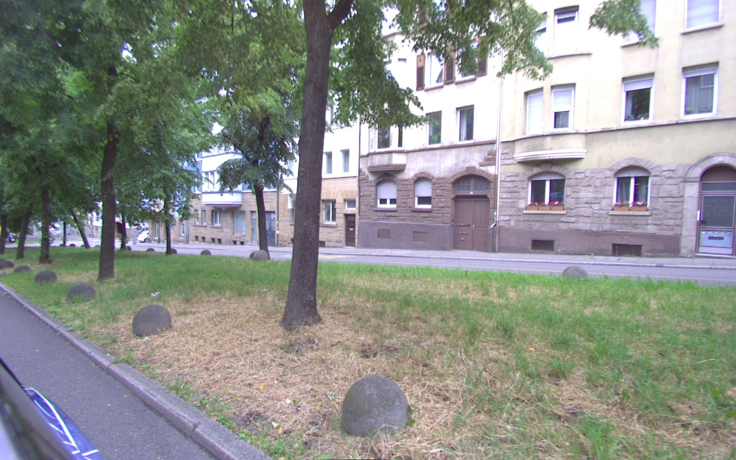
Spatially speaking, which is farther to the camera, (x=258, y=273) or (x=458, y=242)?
(x=458, y=242)

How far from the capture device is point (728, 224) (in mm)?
13103

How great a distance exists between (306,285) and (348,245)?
17539mm

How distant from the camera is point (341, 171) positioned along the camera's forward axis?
1000 inches

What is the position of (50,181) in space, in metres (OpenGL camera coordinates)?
(-12.51, 1.86, -15.37)

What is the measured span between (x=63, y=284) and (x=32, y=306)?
6.82ft

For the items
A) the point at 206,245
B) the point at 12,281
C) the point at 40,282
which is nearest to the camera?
the point at 40,282

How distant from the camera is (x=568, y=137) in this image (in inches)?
622

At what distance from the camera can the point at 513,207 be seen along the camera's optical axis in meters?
17.7

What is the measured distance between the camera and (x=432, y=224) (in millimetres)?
20564

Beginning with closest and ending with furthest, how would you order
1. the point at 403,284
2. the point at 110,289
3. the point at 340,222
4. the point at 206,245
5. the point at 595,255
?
the point at 403,284
the point at 110,289
the point at 595,255
the point at 340,222
the point at 206,245

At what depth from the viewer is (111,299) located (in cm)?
735

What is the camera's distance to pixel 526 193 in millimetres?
17297

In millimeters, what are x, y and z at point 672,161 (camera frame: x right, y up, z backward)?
(11267, 2356, -13889)

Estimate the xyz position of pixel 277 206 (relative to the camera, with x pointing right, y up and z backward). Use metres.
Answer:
(-6.60, 1.72, -29.83)

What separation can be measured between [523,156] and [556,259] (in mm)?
4912

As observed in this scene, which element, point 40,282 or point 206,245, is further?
point 206,245

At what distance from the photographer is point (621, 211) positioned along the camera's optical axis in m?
14.9

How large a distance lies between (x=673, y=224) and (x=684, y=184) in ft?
4.62

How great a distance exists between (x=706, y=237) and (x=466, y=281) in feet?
38.9

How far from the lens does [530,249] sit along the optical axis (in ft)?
56.3

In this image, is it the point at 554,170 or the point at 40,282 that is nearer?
the point at 40,282

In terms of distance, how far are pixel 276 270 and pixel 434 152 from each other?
13.2m
